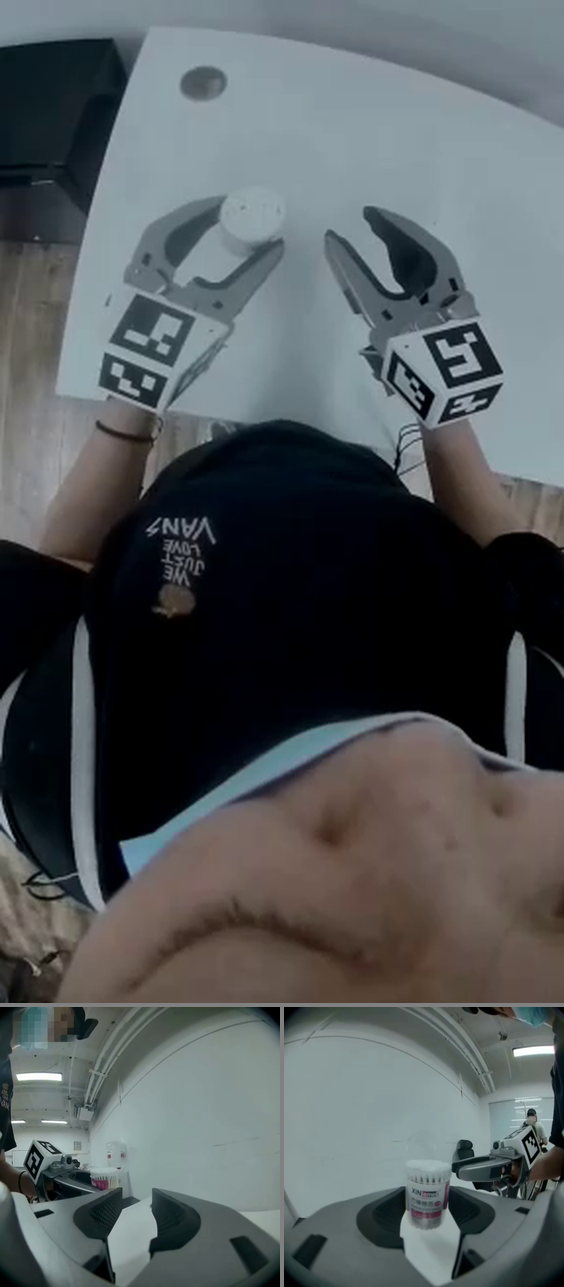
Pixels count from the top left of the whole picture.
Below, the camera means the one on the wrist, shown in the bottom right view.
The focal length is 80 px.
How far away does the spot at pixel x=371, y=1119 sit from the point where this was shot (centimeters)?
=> The spot at pixel x=371, y=1119 sits about 57.2 centimeters away.
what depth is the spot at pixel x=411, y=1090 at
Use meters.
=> Depth: 0.769 meters.
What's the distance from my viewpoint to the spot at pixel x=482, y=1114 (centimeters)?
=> 218.1 centimeters from the camera.
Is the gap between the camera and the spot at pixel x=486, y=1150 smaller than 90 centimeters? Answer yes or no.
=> no
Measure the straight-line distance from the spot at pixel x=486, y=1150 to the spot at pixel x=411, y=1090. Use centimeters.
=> Best guess: 255.3 centimeters.
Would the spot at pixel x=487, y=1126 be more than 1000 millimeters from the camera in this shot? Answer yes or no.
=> yes
